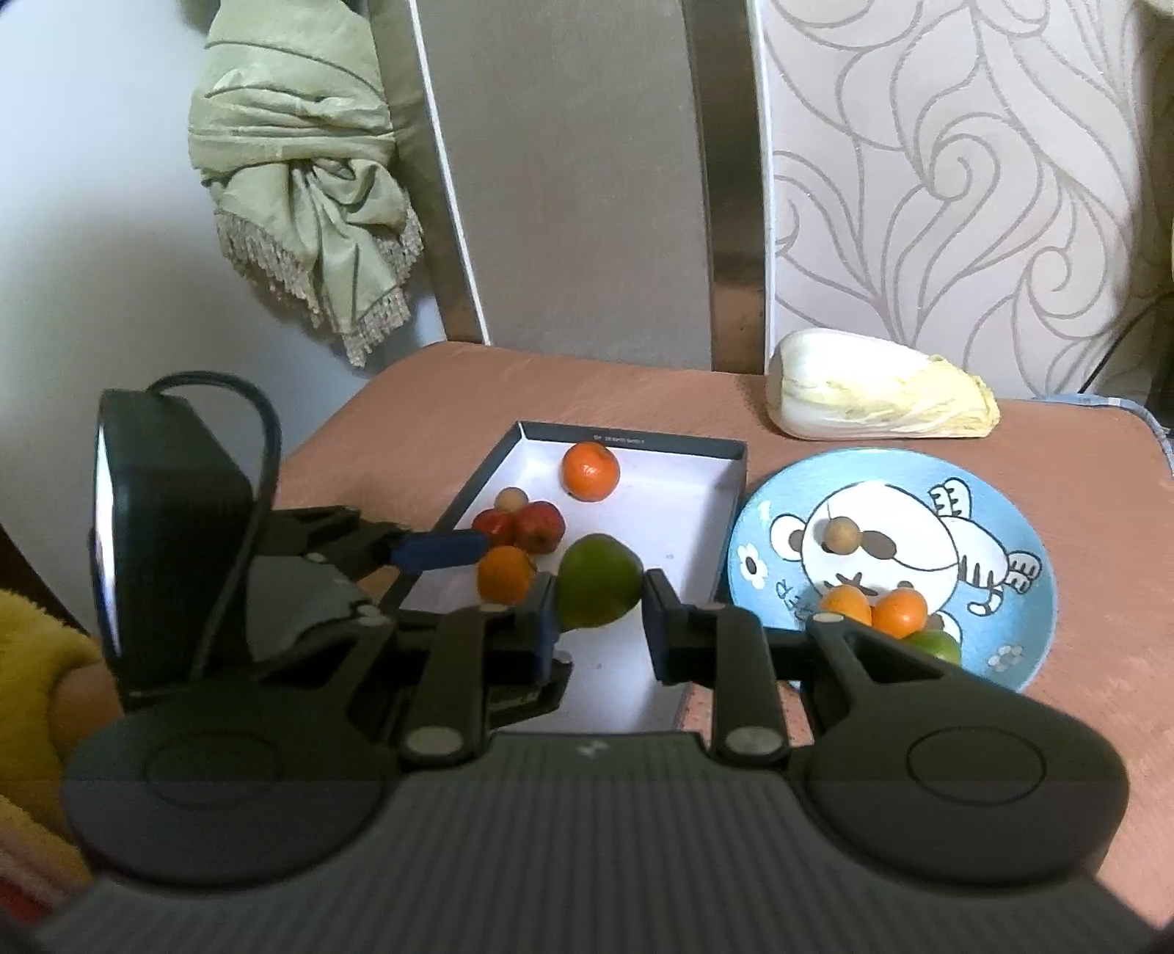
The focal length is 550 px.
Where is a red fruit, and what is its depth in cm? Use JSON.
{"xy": [540, 528], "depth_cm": 33.8}
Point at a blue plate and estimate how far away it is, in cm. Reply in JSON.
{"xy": [939, 531], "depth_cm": 30.7}
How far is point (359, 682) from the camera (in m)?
0.067
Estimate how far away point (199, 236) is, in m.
0.467
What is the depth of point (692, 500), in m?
0.373
